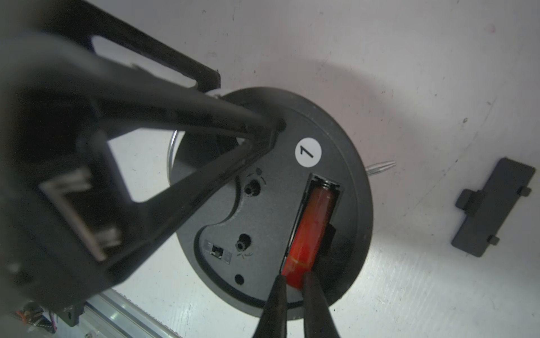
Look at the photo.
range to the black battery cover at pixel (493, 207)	10.9 cm
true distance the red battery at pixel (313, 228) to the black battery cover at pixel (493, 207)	10.8 cm
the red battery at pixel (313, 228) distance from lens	9.4 cm
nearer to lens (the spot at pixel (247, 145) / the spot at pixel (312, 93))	the spot at pixel (247, 145)
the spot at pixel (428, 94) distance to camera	11.5 cm
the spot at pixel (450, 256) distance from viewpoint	11.8 cm
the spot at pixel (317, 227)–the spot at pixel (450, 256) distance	9.4 cm
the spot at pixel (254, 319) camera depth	17.1 cm
